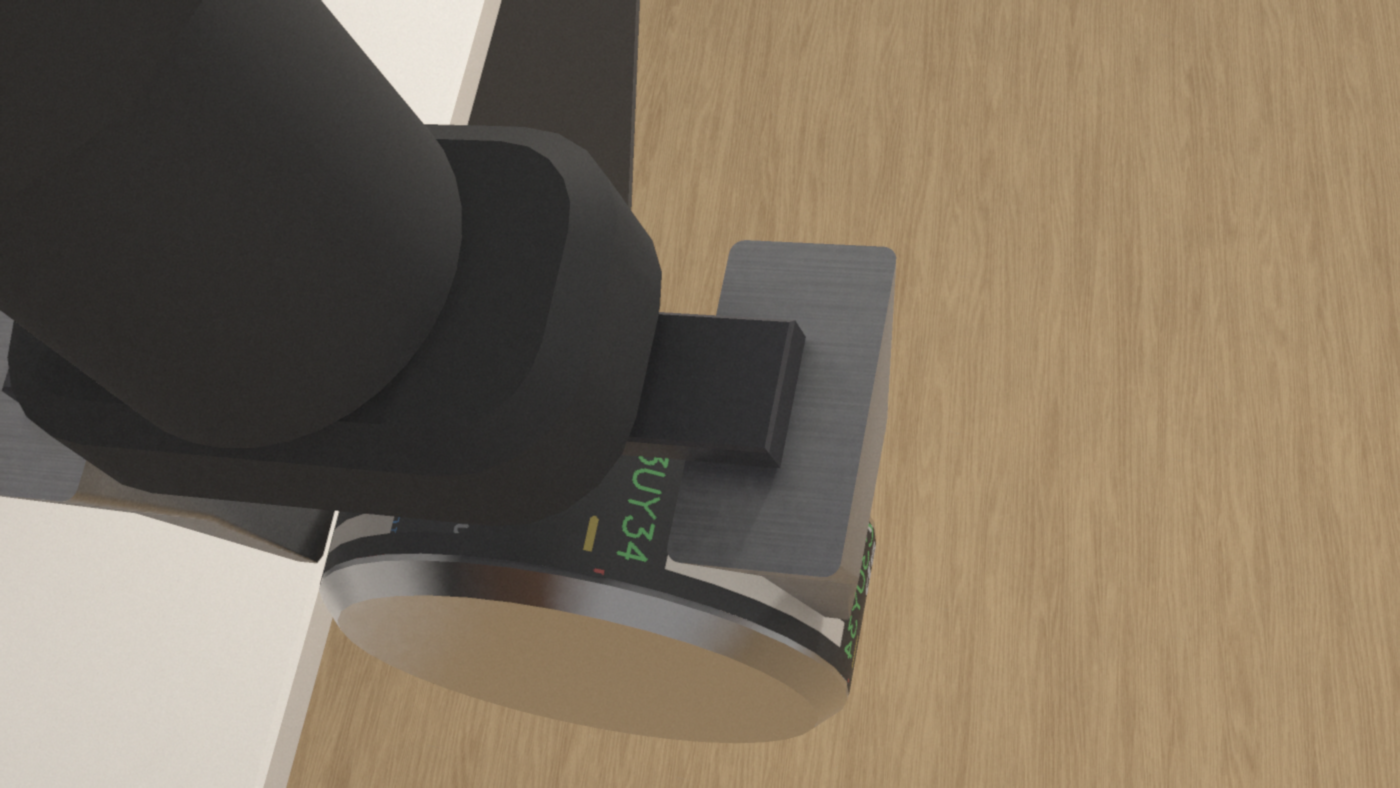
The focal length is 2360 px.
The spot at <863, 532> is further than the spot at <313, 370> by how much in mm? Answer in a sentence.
The difference in camera distance, the spot at <863, 532> minus the spot at <313, 370>, is 52 millimetres.
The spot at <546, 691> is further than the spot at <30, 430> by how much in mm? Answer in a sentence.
The difference in camera distance, the spot at <546, 691> minus the spot at <30, 430>, is 66 millimetres.
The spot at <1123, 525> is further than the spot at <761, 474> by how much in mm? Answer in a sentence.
The difference in camera distance, the spot at <1123, 525> minus the spot at <761, 474>, is 1372 millimetres.
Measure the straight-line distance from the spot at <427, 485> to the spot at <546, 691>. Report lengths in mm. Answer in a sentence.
Between the spot at <427, 485> and the spot at <546, 691>, the distance is 122 millimetres.
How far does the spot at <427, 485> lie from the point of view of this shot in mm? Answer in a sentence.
The distance between the lens and the spot at <427, 485> is 273 millimetres.
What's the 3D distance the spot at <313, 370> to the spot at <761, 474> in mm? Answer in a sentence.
The estimated distance from the spot at <761, 474> to the spot at <313, 370> is 59 millimetres.
